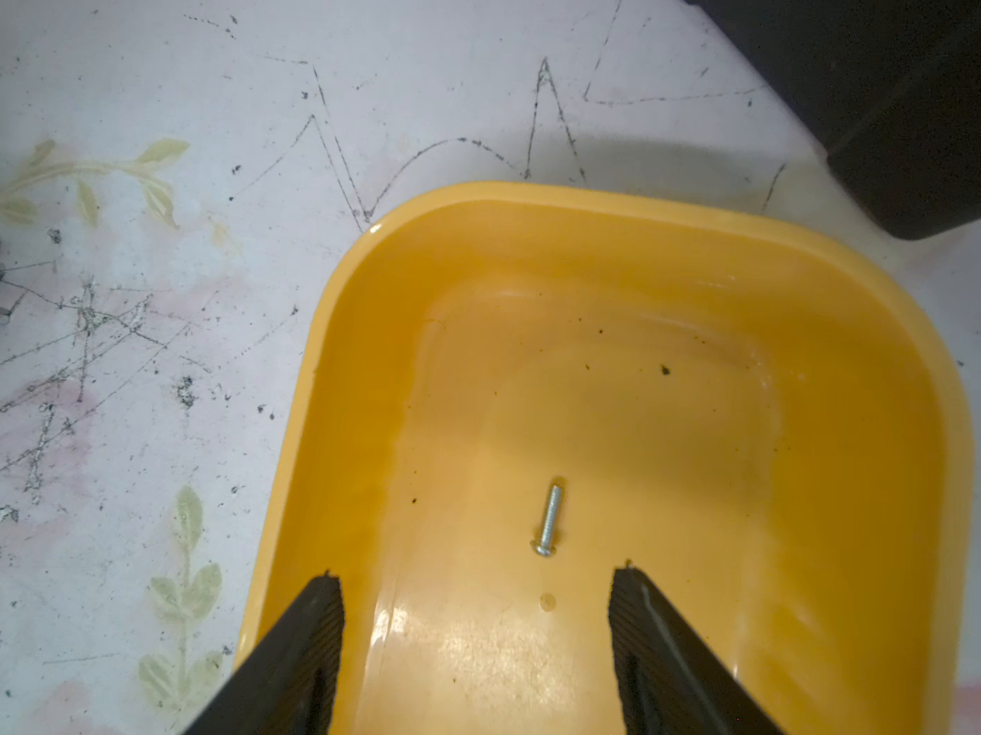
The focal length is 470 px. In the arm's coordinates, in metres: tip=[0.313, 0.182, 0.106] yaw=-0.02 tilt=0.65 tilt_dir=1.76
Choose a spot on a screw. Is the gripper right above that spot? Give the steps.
Screw: pixel (541, 544)
Where the gripper would land: (509, 514)
Offset right in the picture ≈ 0.012 m
Offset up in the picture ≈ -0.009 m
Picture right, in the arm's axes = (cos(yaw), sin(yaw)) = (cos(-0.02), sin(-0.02)) = (1.000, -0.020)
Picture up, in the arm's axes = (-sin(yaw), cos(yaw)) = (0.020, 1.000)
Move = offset right × picture right + offset up × picture up = 0.012 × (1.000, -0.020) + (-0.009) × (0.020, 1.000) = (0.012, -0.009) m
Target = tip + move = (0.313, 0.182) + (0.012, -0.009) = (0.325, 0.173) m
Distance to move = √(0.012² + (-0.009)²) = 0.015 m
Lined up (within 0.02 m)? 0.015 < 0.02, so yes
